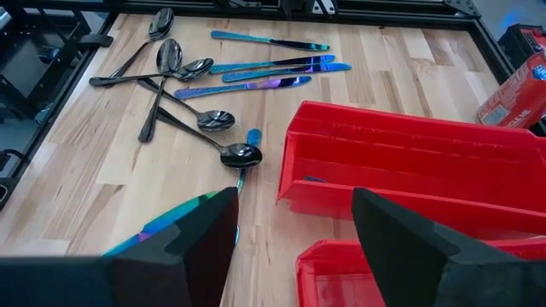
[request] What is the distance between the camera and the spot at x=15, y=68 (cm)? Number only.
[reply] 157.8
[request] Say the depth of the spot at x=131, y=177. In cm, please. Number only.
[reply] 36.3
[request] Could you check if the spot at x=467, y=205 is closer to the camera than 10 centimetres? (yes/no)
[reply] No.
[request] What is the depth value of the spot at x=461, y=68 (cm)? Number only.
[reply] 50.2
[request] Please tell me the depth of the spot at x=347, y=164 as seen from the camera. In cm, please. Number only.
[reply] 37.5
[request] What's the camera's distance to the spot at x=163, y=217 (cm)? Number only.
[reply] 33.4
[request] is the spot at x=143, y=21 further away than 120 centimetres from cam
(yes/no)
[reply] No.
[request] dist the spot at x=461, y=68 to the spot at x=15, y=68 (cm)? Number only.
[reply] 213.2
